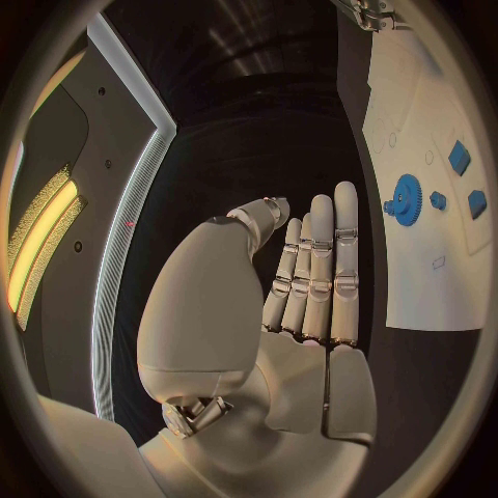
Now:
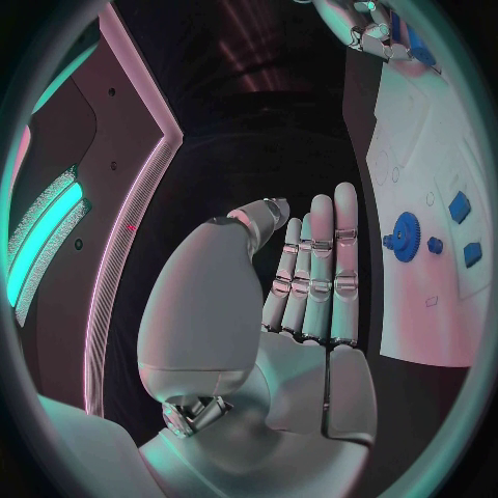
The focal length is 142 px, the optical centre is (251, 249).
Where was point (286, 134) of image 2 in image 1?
[281, 116]
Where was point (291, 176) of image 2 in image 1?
[287, 157]
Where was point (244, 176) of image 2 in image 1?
[240, 161]
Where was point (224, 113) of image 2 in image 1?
[217, 100]
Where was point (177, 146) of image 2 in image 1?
[171, 138]
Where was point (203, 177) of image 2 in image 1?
[199, 166]
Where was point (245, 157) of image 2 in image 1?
[240, 141]
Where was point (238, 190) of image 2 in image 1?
[234, 175]
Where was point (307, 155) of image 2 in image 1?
[303, 135]
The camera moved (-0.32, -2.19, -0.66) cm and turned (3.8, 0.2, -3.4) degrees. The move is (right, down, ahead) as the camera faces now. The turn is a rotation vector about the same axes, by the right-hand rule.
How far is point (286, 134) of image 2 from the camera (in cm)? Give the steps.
In image 1: (281, 116)
Lens distortion: too large to triangulate
Depth ≈ 95.3 cm
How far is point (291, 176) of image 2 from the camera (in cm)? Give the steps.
In image 1: (287, 157)
Lens distortion: too large to triangulate
Depth ≈ 82.9 cm
